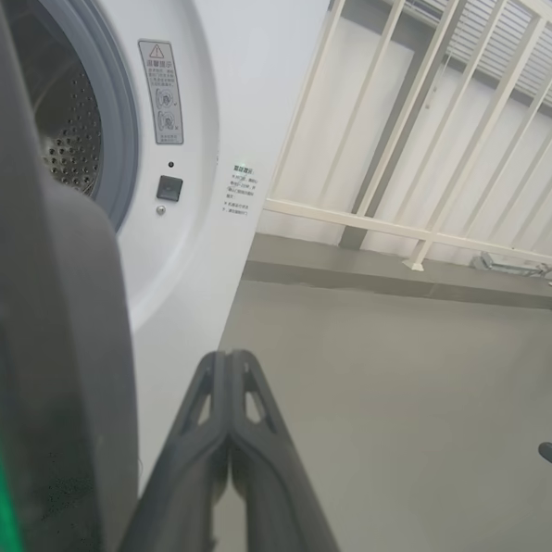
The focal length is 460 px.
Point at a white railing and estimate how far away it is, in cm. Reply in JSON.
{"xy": [522, 203], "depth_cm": 154.3}
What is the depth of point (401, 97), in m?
1.264
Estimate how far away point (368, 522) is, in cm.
71.0
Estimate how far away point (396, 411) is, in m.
0.991
